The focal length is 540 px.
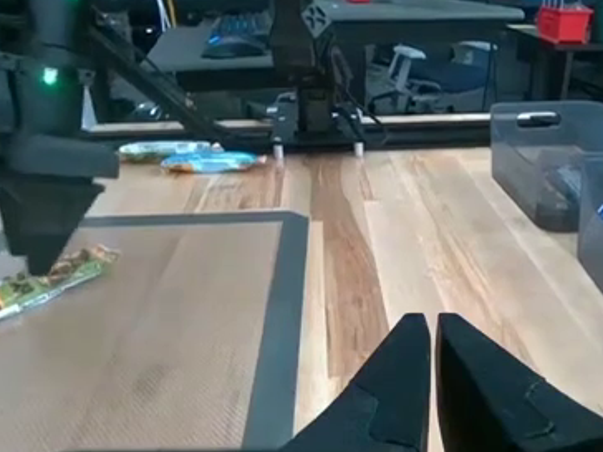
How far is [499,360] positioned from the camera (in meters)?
0.077

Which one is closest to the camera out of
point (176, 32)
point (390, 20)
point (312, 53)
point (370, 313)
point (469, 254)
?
point (370, 313)

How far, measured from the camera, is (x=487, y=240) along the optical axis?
0.483 metres

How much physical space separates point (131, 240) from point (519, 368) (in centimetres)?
49.5

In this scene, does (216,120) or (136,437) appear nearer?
(136,437)

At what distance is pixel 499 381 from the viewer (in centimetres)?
7.0

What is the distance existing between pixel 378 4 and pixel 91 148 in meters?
1.072

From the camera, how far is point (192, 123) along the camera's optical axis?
74.5 centimetres

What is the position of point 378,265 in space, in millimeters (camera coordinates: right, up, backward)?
(67, -34, -455)

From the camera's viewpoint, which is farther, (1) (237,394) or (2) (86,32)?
(2) (86,32)

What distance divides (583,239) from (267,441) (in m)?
0.309

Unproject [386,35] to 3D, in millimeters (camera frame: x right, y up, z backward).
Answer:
(173, 381, -1075)

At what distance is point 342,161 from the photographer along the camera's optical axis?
71.3cm

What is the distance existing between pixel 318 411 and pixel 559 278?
0.771ft

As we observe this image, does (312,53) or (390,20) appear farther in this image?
(390,20)

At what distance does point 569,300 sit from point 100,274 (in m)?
0.379

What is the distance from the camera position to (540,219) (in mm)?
503

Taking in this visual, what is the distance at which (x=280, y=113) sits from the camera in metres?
0.776

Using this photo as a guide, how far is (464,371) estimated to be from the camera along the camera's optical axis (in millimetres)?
75

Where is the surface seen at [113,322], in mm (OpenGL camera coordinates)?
(-134, -70, -409)

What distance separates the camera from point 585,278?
1.348 feet

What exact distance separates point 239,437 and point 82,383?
0.377ft

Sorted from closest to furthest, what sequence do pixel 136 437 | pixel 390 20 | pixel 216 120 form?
pixel 136 437, pixel 216 120, pixel 390 20
